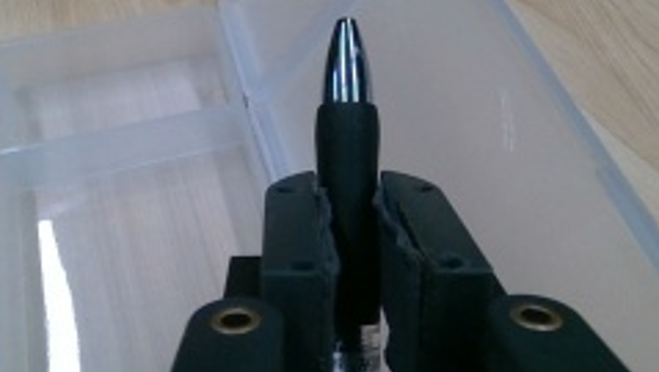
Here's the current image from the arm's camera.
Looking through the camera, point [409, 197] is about 9 centimeters away.
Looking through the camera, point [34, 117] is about 18 centimeters away.
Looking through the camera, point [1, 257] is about 16 centimeters away.
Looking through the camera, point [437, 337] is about 8 centimeters away.
